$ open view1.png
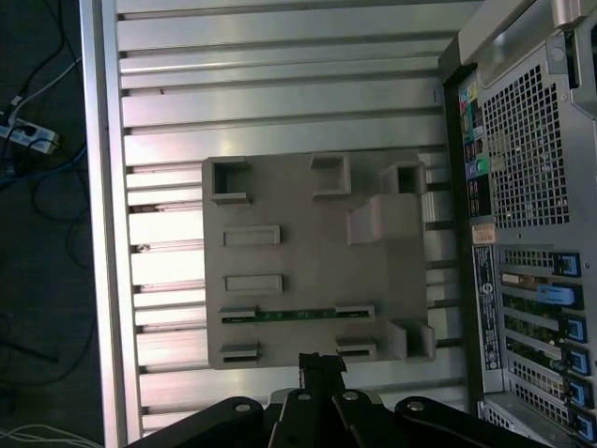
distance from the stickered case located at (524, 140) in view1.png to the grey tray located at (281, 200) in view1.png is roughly 21.0 cm
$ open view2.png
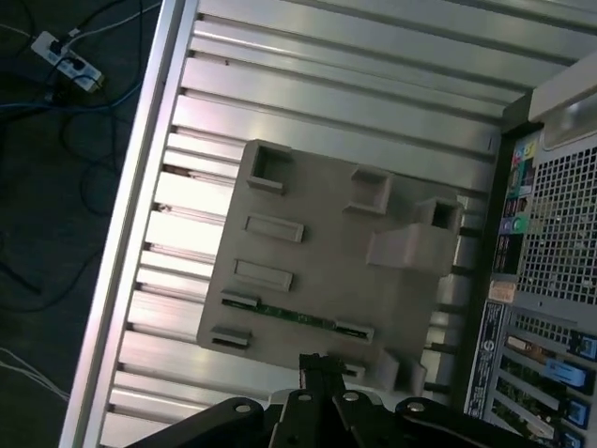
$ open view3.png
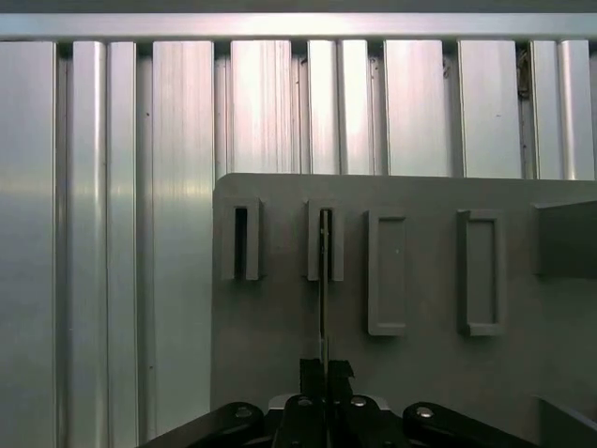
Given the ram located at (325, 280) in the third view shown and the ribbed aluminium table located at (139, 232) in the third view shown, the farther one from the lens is the ribbed aluminium table.
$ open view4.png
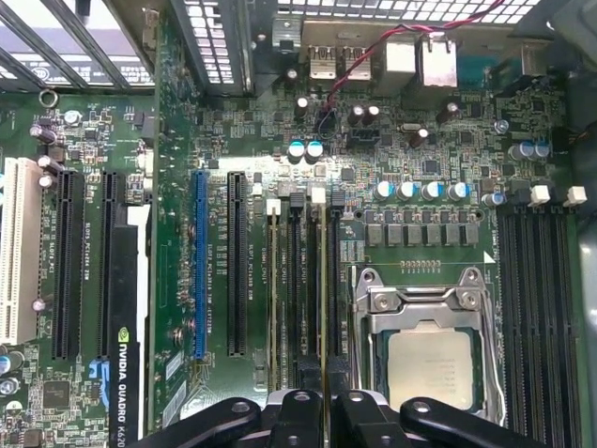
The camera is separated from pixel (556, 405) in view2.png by 24.7 cm.
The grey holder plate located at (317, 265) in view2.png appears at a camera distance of 35.9 cm.
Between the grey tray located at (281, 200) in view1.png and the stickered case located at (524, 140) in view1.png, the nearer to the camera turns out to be the stickered case.
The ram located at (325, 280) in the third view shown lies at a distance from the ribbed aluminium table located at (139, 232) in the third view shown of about 9.7 cm.
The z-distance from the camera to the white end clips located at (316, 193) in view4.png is 17.6 cm.
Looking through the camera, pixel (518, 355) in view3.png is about 18.1 cm away.
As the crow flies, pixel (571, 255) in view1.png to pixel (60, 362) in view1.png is 135.0 cm.
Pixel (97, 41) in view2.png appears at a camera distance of 119.3 cm.
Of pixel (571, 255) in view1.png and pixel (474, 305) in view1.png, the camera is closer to pixel (571, 255) in view1.png.
